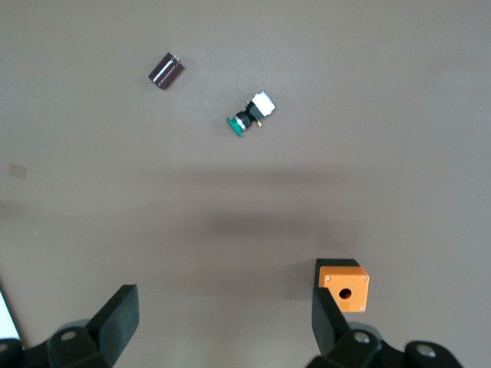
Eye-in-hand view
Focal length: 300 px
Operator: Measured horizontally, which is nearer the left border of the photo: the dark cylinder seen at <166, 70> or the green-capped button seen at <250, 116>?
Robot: The dark cylinder.
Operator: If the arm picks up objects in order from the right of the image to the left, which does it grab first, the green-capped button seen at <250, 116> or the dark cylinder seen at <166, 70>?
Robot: The green-capped button.
